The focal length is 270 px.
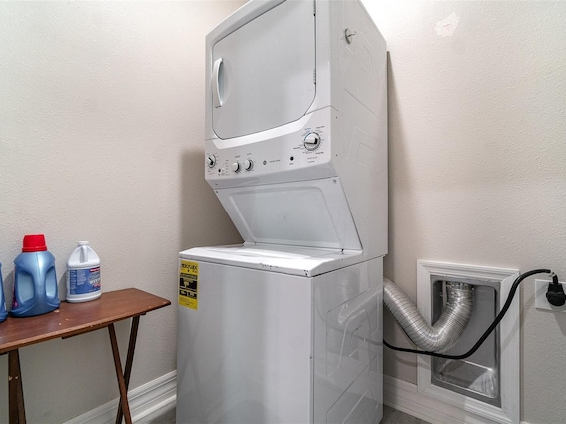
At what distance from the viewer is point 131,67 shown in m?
1.40

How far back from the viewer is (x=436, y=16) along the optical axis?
54.5 inches

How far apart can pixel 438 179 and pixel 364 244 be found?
0.57 m

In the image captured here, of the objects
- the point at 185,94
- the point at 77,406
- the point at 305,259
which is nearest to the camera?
the point at 305,259

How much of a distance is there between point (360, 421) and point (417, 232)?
934 mm

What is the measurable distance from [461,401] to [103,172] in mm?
2071

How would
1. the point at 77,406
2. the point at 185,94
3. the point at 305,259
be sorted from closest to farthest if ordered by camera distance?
the point at 305,259 → the point at 77,406 → the point at 185,94

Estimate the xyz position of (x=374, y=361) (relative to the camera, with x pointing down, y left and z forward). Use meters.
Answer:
(0.73, -0.45, 1.31)

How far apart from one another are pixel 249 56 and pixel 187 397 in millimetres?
1623

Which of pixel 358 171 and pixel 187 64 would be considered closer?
pixel 358 171

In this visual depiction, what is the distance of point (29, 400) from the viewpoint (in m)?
1.10

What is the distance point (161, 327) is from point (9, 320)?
2.23 feet

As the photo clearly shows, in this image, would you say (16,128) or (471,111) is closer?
(16,128)

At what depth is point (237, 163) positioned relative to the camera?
1270mm

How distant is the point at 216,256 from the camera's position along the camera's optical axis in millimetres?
1179

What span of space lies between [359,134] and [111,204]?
1.23 meters

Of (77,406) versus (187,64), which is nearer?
(77,406)

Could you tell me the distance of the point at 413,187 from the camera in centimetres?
145

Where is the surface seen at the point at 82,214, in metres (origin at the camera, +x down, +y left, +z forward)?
(0.01, 0.91, 1.24)

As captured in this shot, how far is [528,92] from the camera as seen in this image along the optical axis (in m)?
1.15

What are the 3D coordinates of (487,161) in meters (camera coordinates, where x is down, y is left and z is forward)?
(-0.24, -0.96, 1.24)

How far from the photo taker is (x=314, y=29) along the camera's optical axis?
3.39 feet

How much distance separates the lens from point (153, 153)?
149 cm
